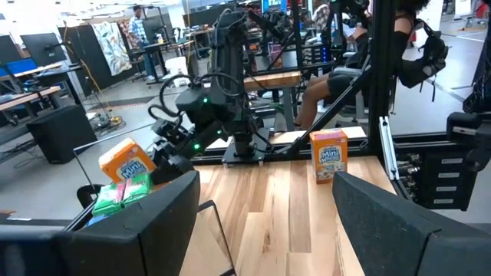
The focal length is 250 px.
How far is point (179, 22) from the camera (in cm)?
499.8
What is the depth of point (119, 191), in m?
0.412
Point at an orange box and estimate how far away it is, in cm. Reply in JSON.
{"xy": [327, 139], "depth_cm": 55.0}
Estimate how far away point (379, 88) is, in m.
0.583
